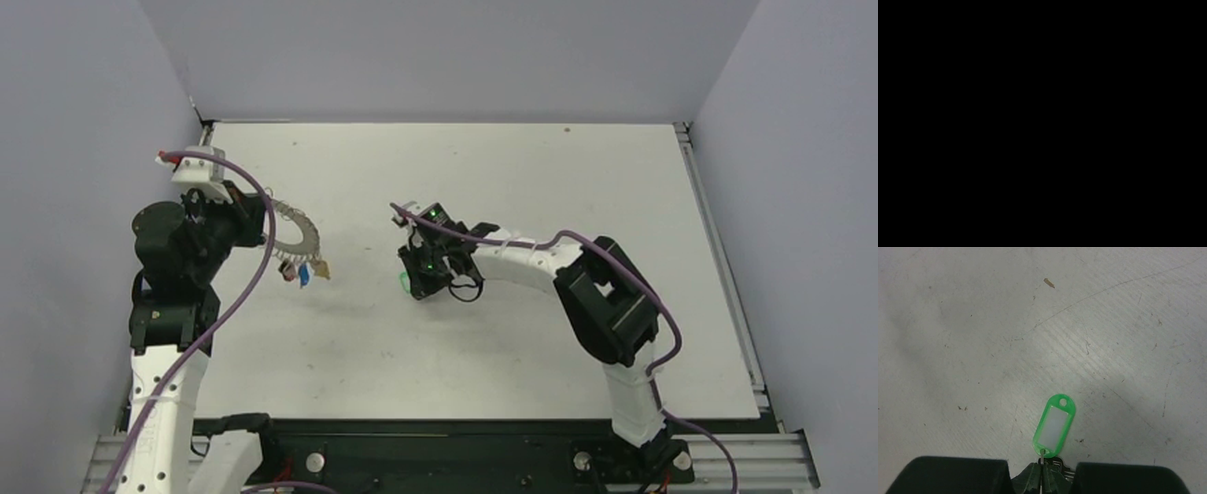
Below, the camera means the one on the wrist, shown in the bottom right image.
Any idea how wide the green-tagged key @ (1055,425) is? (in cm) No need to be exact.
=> 2 centimeters
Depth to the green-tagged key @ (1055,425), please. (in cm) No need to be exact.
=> 15 centimeters
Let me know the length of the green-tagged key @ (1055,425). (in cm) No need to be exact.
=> 4 centimeters
